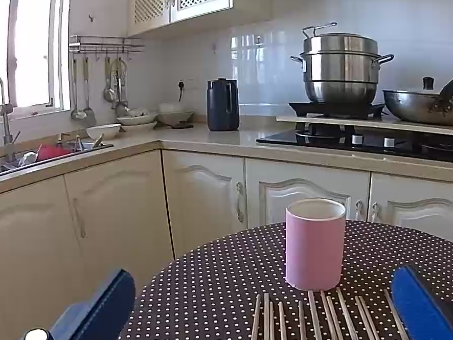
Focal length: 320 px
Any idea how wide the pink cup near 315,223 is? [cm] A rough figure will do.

About 8 cm.

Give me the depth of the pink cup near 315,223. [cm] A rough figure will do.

About 39 cm.

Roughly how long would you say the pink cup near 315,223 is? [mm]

About 133 mm.

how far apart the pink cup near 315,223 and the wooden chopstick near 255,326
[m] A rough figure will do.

About 0.15 m.

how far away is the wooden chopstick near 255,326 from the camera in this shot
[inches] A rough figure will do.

About 14 in.

